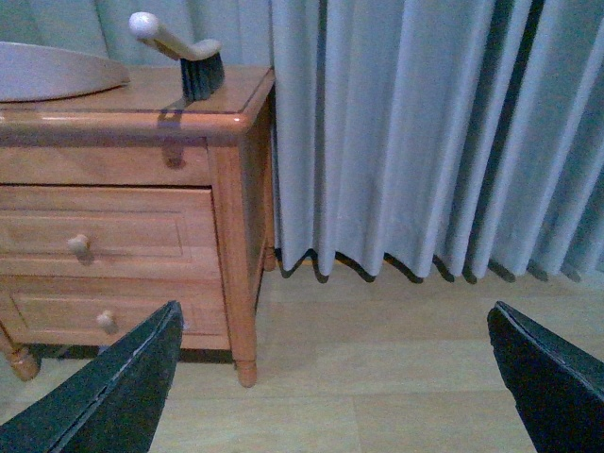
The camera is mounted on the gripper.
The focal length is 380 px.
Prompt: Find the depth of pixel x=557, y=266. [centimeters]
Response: 91.9 cm

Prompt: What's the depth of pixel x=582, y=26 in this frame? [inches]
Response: 25.5 in

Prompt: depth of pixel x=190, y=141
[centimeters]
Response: 44.4 cm

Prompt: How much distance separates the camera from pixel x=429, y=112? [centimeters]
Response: 75.3 cm

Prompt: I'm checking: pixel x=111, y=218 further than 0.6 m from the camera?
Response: no

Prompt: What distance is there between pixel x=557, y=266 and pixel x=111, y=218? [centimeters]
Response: 98.3 cm

